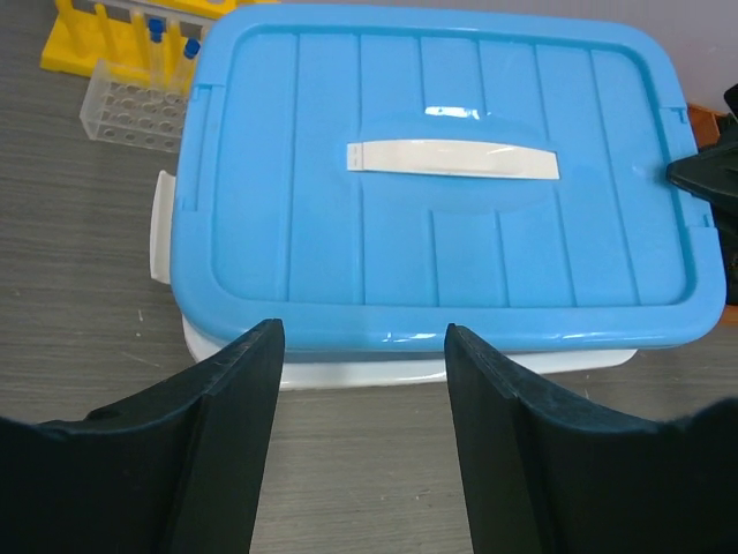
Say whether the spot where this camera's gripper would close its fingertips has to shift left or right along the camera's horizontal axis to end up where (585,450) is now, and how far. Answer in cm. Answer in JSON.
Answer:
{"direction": "right", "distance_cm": 2.8}

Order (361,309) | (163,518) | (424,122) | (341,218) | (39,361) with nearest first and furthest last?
(163,518) < (361,309) < (341,218) < (424,122) < (39,361)

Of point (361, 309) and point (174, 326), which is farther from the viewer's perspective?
point (174, 326)

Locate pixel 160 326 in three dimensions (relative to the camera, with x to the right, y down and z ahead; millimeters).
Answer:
(-190, 42, 409)

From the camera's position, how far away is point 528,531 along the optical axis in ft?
0.249

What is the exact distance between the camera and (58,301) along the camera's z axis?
1.285 feet

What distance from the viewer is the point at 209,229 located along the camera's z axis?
0.772ft

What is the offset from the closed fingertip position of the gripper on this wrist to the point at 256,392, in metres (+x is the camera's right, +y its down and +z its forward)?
(-0.026, 0.012, -0.035)

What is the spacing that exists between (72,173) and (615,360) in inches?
19.72

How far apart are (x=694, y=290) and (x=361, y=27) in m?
0.265

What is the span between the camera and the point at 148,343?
401 millimetres

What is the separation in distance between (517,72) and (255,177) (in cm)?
19.1

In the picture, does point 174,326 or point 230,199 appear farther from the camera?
point 174,326

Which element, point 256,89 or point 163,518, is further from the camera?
point 256,89

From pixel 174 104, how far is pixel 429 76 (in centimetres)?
30.6

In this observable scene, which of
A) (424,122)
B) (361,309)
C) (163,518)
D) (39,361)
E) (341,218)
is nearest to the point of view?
(163,518)

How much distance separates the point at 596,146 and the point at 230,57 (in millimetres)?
242

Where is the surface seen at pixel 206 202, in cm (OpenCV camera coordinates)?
(-8.7, -4.1, 24.0)

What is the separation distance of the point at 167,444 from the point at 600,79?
0.353 metres

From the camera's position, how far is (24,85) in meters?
0.452

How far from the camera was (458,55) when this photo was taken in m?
0.303

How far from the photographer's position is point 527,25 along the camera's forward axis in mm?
310

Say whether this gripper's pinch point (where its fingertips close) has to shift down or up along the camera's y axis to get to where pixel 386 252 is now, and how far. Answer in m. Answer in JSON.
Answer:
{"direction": "up", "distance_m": 0.032}

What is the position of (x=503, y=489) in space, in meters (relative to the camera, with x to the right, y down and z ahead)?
(0.025, 0.040, 0.085)

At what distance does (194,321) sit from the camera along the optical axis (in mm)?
222

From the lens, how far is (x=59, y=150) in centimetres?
43.8

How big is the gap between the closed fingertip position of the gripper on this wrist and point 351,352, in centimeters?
10.3
